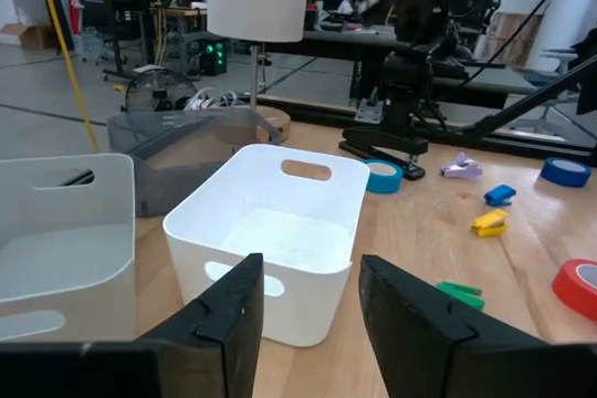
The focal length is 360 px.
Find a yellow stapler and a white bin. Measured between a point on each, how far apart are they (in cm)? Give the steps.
Yellow stapler: pixel (490, 226), depth ~ 40.9 cm
White bin: pixel (274, 213), depth ~ 42.4 cm
Offset across the image ~ 24.8 cm
Depth offset = 42.4 - 40.9 = 1.5 cm
Total distance = sqrt(offset across the image**2 + depth offset**2) = sqrt(24.8**2 + 1.5**2) = 24.8 cm
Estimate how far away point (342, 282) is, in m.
0.23
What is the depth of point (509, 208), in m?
0.48
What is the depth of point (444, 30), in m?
0.55
